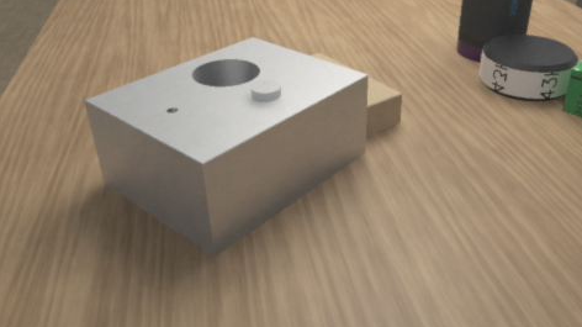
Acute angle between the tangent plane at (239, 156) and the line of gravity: 0 degrees
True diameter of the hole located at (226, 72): 5cm
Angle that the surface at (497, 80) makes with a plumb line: 0 degrees
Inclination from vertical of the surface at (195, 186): 0 degrees
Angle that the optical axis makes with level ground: 33 degrees
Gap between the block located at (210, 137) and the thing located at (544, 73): 16cm
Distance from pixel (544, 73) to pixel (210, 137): 31cm
